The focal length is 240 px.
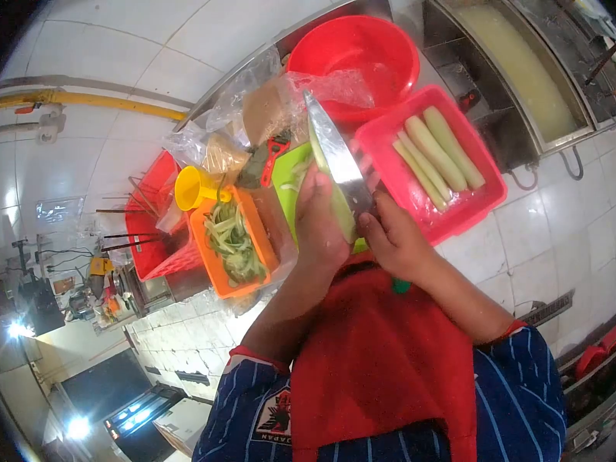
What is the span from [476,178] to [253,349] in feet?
1.869

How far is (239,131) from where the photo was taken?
2.174 feet

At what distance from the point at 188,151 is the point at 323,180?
1.781ft

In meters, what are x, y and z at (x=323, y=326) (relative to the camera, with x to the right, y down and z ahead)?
(0.020, 0.129, 0.302)

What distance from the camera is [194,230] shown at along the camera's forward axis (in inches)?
28.44

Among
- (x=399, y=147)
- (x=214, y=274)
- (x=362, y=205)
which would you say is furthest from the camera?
(x=214, y=274)

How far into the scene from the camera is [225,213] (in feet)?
2.128

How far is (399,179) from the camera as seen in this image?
524 millimetres

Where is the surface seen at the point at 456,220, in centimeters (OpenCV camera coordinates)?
(32.7, -2.5, 44.9)

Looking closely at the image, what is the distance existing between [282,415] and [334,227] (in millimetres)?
225

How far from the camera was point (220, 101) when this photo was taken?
0.556 metres

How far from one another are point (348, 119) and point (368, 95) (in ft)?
0.282

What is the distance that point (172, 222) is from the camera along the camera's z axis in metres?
0.947

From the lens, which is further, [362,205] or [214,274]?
[214,274]

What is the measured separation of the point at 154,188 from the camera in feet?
3.230

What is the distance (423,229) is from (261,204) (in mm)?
463

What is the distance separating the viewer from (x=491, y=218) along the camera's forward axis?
1.078 meters

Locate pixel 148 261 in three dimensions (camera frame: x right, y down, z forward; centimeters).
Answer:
(-89.2, 16.0, 109.1)

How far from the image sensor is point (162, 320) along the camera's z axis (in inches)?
115.99

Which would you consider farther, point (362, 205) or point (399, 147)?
point (399, 147)

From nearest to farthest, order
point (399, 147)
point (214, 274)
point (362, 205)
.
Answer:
point (362, 205) → point (399, 147) → point (214, 274)

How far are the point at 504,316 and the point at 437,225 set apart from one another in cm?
27.8
